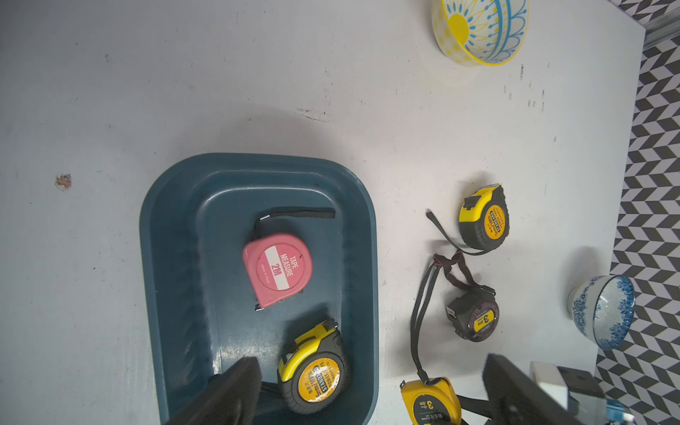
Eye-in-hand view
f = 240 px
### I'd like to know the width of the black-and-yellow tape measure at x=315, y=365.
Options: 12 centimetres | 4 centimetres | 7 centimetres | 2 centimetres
7 centimetres

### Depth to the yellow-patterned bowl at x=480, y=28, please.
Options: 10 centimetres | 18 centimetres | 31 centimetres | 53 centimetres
31 centimetres

